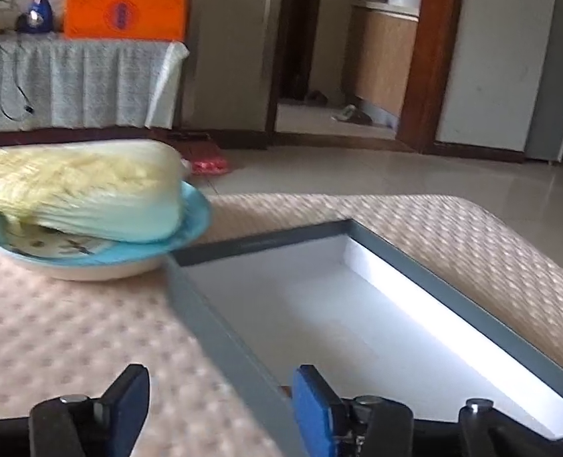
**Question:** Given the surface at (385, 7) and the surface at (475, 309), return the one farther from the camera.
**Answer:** The surface at (385, 7) is farther.

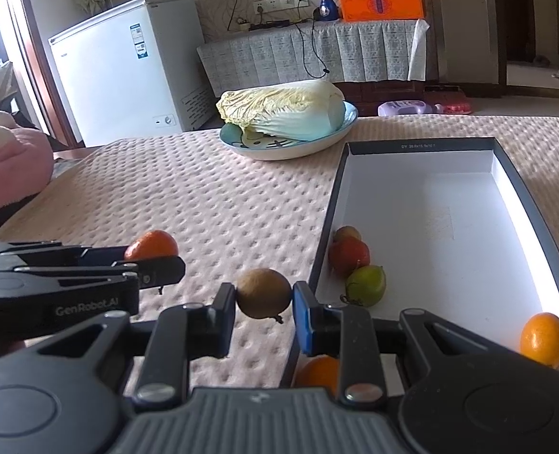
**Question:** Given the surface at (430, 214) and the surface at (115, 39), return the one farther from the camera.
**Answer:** The surface at (115, 39) is farther.

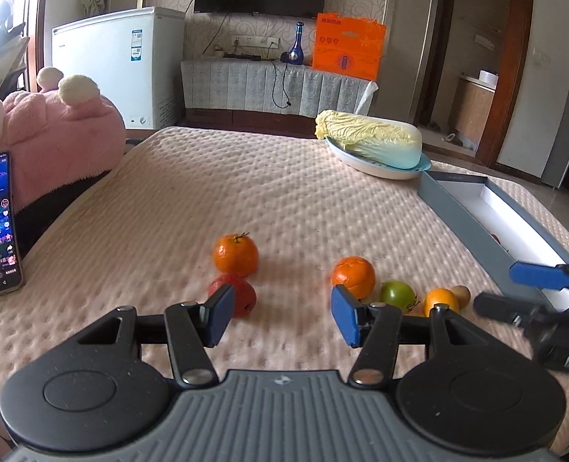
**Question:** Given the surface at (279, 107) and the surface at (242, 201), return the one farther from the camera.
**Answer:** The surface at (279, 107) is farther.

